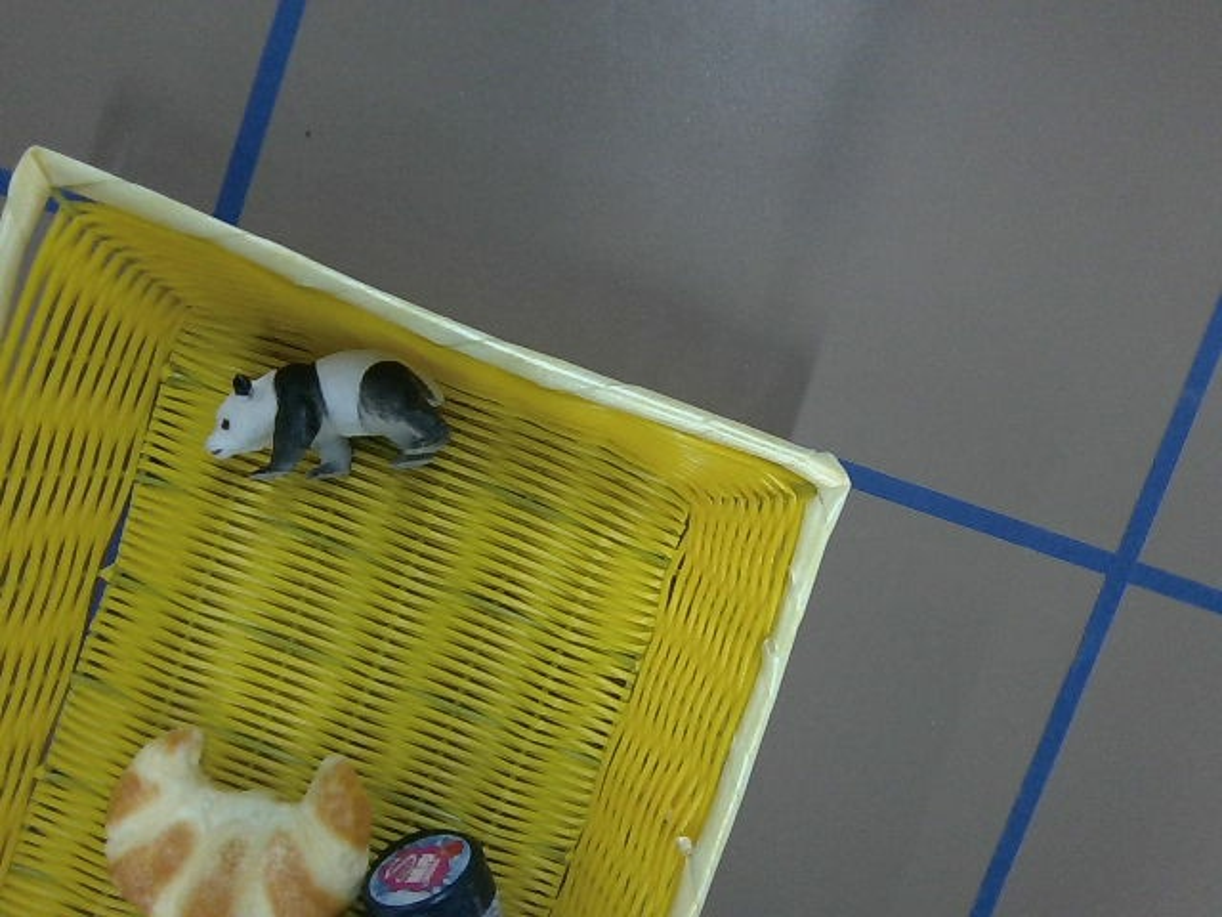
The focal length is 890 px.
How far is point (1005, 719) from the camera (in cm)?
39.2
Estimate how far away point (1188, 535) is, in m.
0.389
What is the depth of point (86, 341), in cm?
31.8
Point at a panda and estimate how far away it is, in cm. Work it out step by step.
Pixel: (358, 392)
Edge pixels: (317, 360), (332, 476)
Size in pixels = √((332 - 317)² + (476 - 360)²) = 117 px
True size ≈ 4.5 cm
Distance from the camera = focal length · true size / size in pixels = 890 · 4.5 / 117 = 34.2 cm
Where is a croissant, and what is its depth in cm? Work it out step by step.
Pixel: (197, 849)
Edge pixels: (107, 822), (369, 822)
Size in pixels = 369 - 107 = 262 px
True size ≈ 9.7 cm
Distance from the camera = focal length · true size / size in pixels = 890 · 9.7 / 262 = 33.0 cm
